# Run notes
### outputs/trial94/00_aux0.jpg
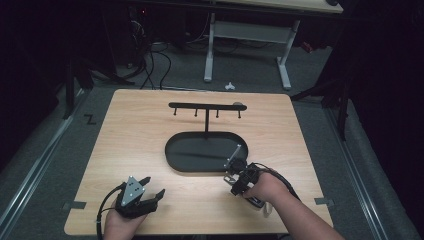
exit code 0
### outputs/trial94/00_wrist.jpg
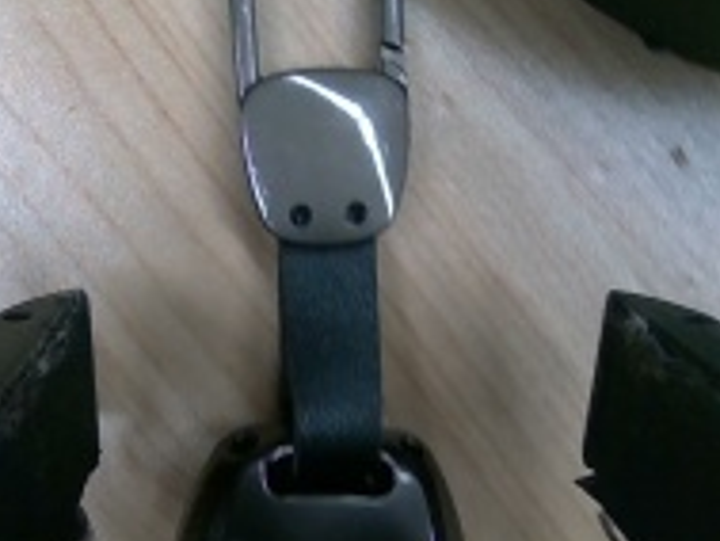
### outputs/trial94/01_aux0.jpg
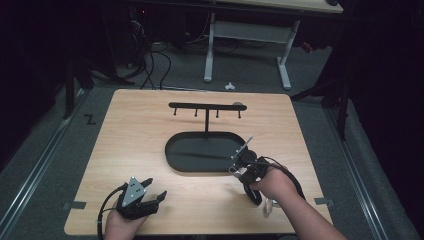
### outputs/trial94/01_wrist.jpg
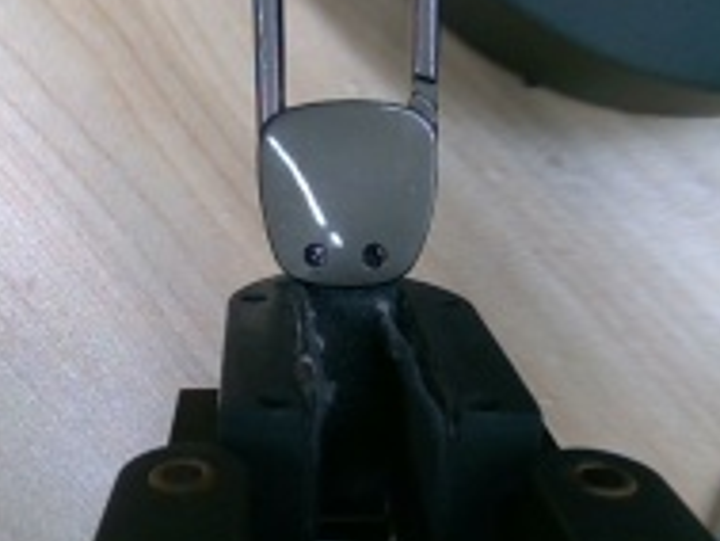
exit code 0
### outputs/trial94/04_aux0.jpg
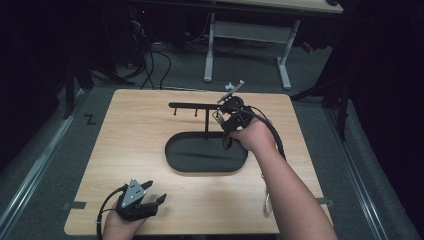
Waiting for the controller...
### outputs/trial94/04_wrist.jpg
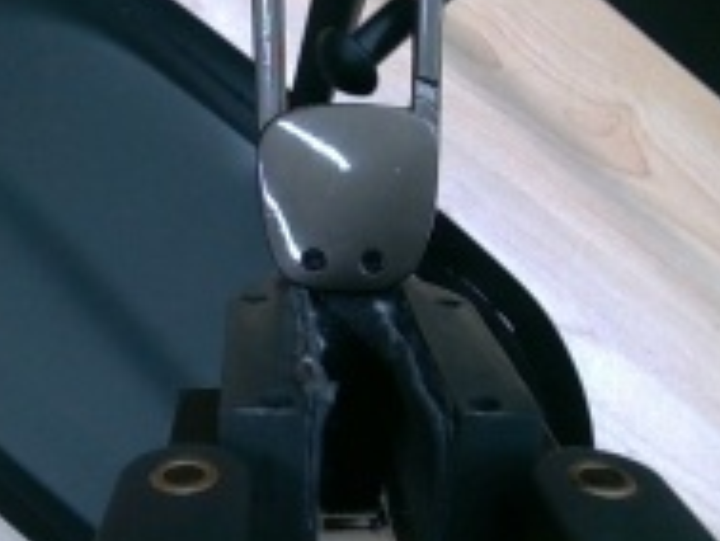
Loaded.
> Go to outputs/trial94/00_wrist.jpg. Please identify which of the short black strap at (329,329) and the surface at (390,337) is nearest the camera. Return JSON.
{"value": "short black strap at (329,329)"}
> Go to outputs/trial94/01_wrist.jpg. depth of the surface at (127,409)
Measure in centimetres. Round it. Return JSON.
{"value_cm": 16}
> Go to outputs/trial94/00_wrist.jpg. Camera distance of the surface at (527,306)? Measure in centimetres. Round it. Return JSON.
{"value_cm": 12}
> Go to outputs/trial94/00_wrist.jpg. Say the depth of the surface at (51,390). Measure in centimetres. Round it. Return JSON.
{"value_cm": 8}
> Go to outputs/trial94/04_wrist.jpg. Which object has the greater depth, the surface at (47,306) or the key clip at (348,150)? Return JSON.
{"value": "surface at (47,306)"}
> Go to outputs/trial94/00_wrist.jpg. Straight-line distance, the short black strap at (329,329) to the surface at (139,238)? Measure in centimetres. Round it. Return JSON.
{"value_cm": 3}
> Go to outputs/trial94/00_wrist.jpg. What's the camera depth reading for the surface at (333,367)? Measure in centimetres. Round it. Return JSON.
{"value_cm": 9}
